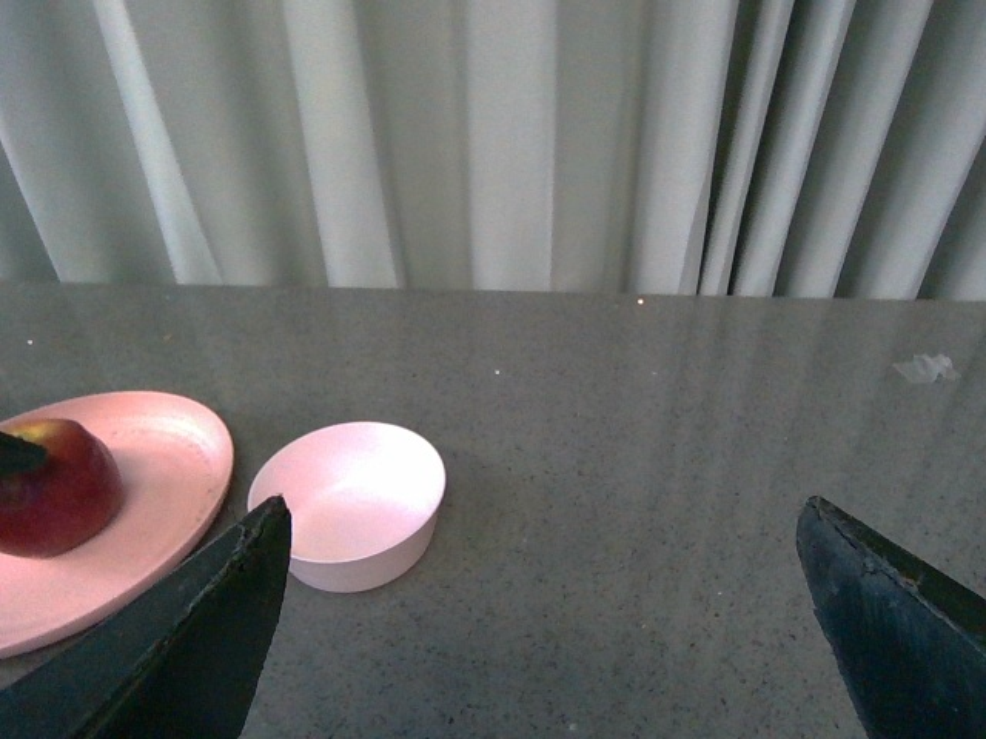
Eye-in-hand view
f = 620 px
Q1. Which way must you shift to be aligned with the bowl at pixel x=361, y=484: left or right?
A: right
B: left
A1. B

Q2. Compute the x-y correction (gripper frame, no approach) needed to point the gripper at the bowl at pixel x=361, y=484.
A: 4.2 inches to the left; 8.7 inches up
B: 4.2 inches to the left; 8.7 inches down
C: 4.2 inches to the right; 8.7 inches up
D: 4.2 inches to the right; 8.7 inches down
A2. B

